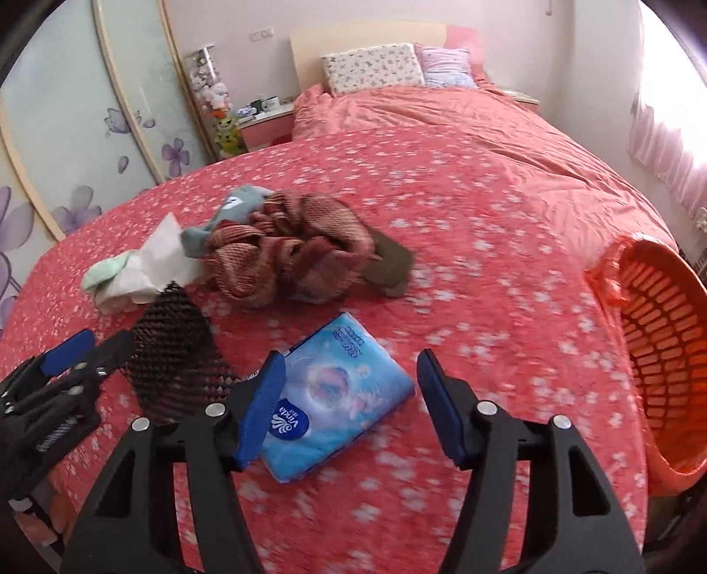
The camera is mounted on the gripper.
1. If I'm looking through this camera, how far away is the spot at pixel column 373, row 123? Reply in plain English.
The picture puts the spot at pixel column 373, row 123 at a depth of 104 cm.
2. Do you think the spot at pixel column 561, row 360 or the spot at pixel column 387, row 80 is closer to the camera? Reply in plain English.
Of the spot at pixel column 387, row 80 and the spot at pixel column 561, row 360, the one nearer the lens is the spot at pixel column 561, row 360.
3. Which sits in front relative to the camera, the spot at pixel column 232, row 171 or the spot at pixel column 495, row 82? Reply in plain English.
Between the spot at pixel column 232, row 171 and the spot at pixel column 495, row 82, the lens is nearest to the spot at pixel column 232, row 171.
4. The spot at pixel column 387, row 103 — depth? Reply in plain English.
From the lens, the spot at pixel column 387, row 103 is about 126 cm away.
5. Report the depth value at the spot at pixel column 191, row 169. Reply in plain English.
The estimated depth of the spot at pixel column 191, row 169 from the camera is 160 cm.
